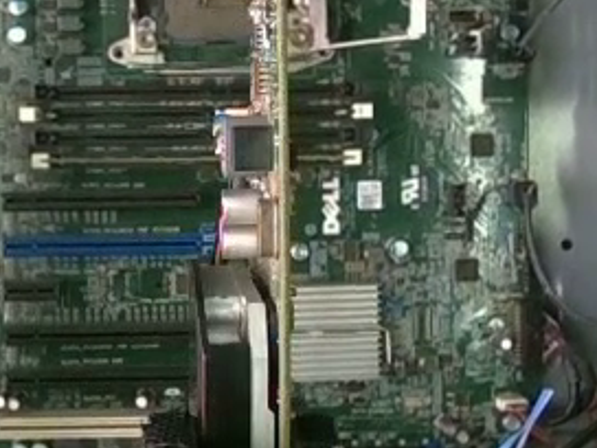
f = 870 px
Q: From the camera, how far is the chipset heatsink at column 334, row 330? A rough figure will do. Write numbers in words.
A: forty-one centimetres
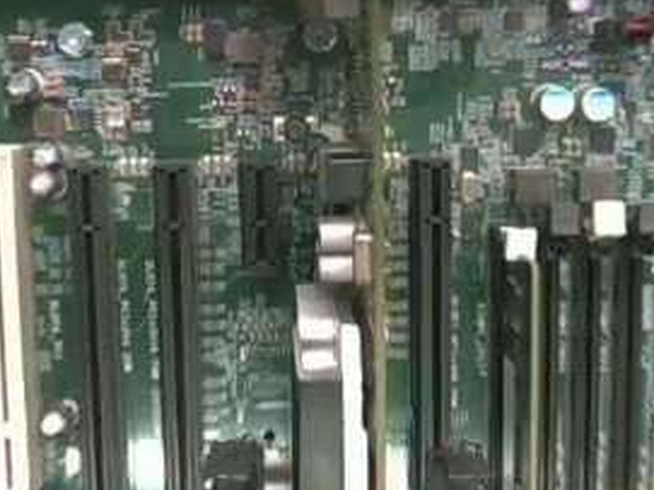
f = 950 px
Q: From the camera, how far is the motherboard at column 153, row 73? A rough figure will do. Write numbers in words.
A: twenty-two centimetres
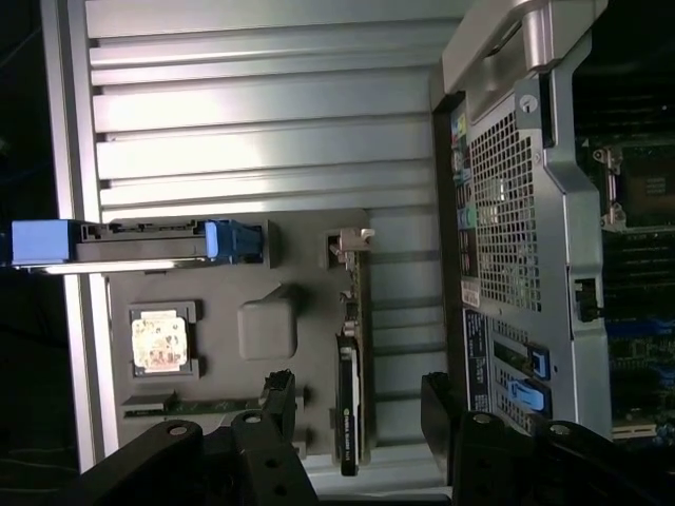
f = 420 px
Q: From the camera, how far is pixel column 220, row 64? A rough figure will do. Write numbers in words.
A: thirty-five centimetres
